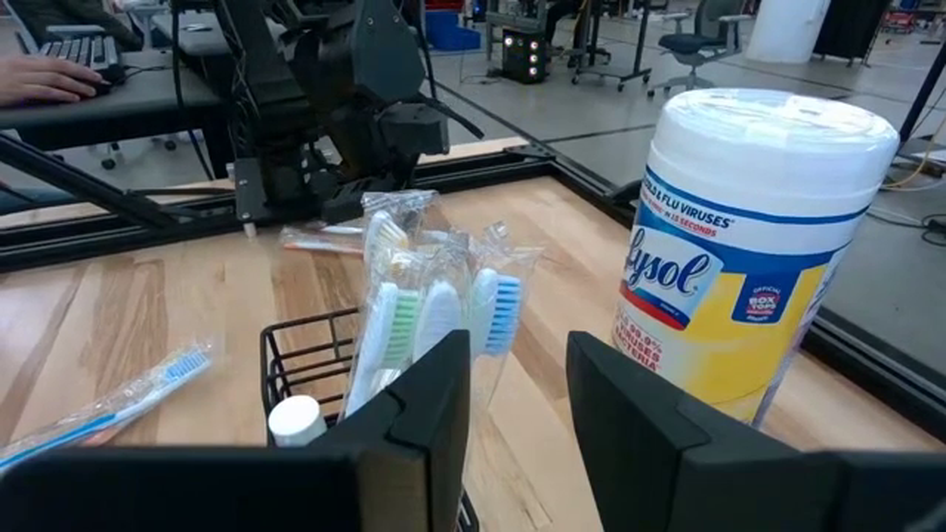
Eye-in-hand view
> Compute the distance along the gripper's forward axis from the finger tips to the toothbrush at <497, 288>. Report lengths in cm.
approximately 4.7 centimetres
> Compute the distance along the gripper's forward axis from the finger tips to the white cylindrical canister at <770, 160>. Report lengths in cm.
approximately 11.2 centimetres
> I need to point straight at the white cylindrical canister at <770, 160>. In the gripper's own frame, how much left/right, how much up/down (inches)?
right by 4.6 inches / up by 1.1 inches
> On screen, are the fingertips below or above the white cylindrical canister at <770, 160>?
below
